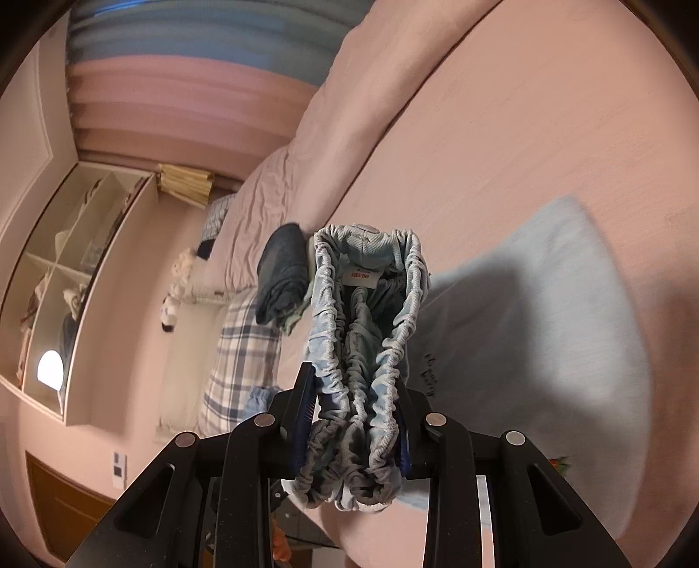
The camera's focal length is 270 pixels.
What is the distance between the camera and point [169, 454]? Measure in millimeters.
54 mm
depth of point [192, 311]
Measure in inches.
50 in
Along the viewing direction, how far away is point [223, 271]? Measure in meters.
1.07 m
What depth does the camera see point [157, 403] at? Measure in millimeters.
1113 mm
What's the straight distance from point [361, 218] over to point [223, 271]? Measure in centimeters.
82 cm
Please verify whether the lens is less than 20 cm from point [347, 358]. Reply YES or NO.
YES
